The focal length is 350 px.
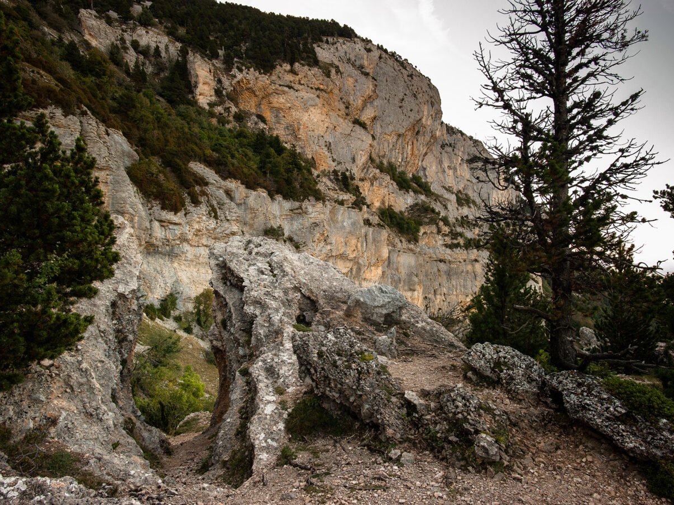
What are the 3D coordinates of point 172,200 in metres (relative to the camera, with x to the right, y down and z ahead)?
(-12.96, -4.14, 27.24)

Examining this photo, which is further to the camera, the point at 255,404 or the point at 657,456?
the point at 255,404

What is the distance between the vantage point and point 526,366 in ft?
23.0

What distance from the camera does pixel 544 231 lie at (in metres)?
7.22

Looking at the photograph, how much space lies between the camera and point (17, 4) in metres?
30.9

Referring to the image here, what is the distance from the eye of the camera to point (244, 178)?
1387 inches

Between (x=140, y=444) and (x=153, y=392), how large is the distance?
975 centimetres

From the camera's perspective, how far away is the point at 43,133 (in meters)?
6.64

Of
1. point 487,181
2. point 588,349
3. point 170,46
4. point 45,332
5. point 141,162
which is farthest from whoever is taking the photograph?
point 170,46

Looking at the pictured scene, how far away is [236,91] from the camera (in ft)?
170

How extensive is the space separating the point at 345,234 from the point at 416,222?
2174 cm

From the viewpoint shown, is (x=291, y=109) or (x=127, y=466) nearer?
(x=127, y=466)

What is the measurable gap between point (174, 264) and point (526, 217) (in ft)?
88.3

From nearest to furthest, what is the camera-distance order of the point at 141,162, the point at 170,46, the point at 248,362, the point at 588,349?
the point at 248,362 < the point at 588,349 < the point at 141,162 < the point at 170,46

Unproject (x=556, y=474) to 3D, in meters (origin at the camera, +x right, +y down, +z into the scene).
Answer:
(3.18, 3.21, 5.10)

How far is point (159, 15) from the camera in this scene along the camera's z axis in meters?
55.3

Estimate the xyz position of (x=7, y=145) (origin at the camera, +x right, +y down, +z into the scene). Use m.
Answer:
(-5.89, -1.91, 6.13)

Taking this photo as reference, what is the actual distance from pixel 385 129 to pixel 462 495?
69621 mm

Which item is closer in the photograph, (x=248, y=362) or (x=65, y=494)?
(x=65, y=494)

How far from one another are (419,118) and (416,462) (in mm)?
77297

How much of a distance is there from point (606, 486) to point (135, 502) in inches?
248

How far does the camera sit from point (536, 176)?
22.4ft

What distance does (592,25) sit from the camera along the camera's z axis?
311 inches
